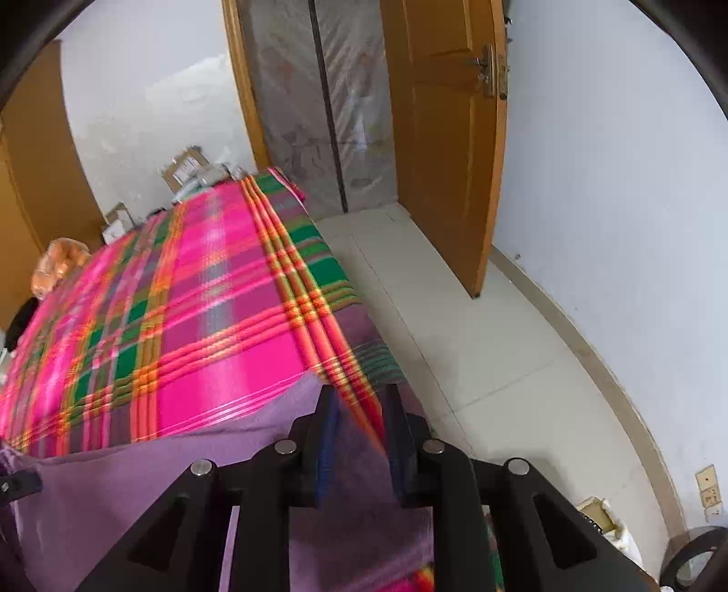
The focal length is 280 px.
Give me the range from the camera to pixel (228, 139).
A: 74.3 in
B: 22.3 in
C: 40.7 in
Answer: C
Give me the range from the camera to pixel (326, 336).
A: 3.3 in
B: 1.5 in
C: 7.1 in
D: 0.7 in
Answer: C
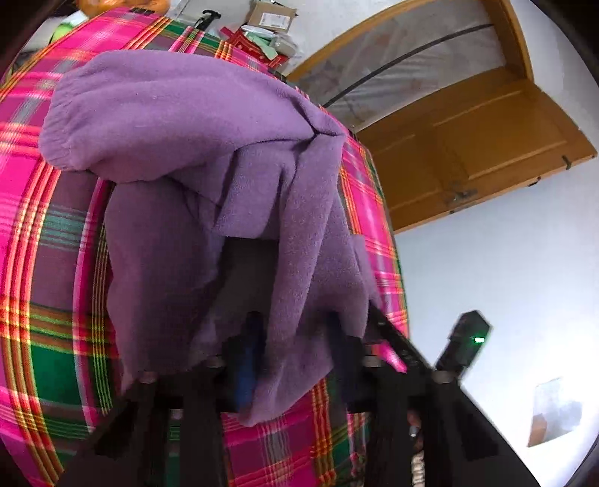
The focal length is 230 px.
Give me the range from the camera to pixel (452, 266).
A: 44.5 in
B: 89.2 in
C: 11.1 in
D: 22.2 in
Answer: A
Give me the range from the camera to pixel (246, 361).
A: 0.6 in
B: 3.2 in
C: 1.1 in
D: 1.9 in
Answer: B
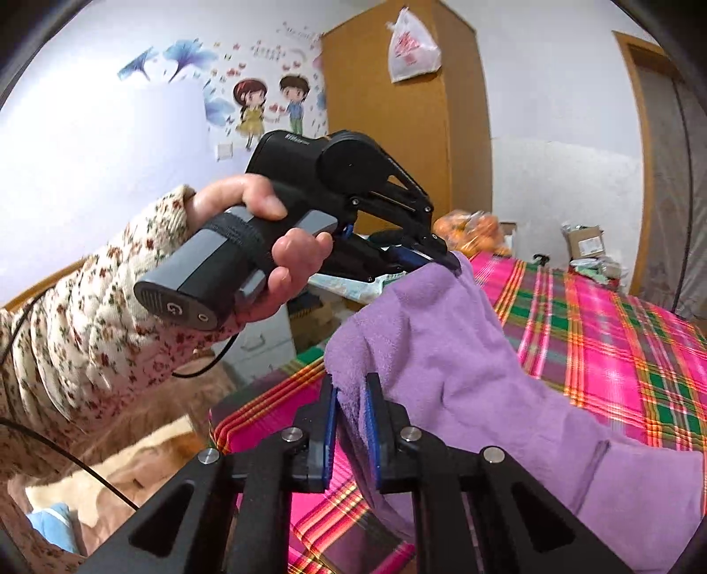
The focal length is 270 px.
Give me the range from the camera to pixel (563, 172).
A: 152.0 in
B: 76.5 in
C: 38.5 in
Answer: C
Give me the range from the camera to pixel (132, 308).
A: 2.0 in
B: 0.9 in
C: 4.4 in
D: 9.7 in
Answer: C
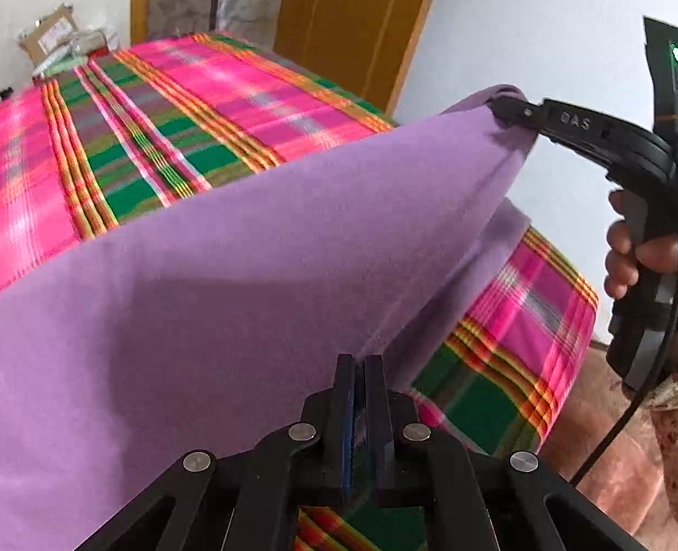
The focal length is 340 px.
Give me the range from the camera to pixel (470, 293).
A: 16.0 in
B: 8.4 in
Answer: B
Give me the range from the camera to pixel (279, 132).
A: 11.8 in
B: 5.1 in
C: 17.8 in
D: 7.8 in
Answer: A
